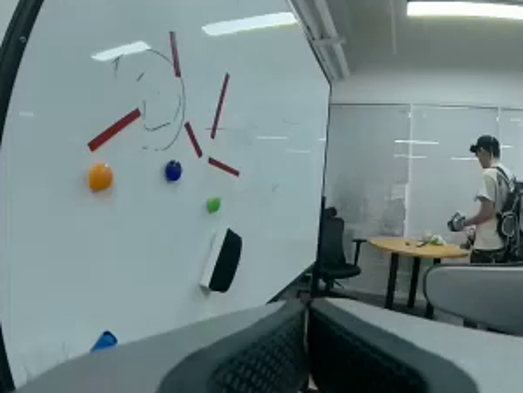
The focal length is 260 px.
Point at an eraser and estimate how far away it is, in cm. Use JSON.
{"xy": [223, 262], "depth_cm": 44.5}
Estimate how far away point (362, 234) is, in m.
3.197
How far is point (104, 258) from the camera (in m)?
0.256
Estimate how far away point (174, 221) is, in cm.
36.8
